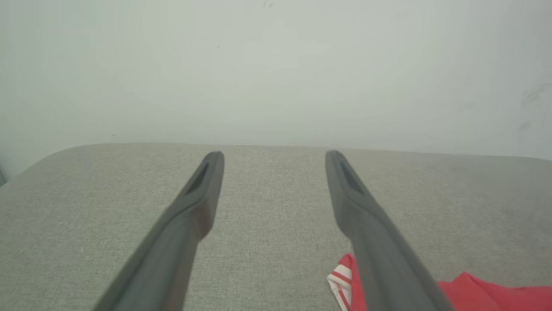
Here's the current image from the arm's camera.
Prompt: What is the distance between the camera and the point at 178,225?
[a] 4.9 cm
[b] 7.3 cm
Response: [b]

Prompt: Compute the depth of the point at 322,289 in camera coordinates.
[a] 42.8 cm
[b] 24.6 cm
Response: [b]

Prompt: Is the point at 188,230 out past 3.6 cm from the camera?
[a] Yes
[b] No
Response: [a]

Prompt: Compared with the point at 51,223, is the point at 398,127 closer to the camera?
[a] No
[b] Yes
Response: [a]

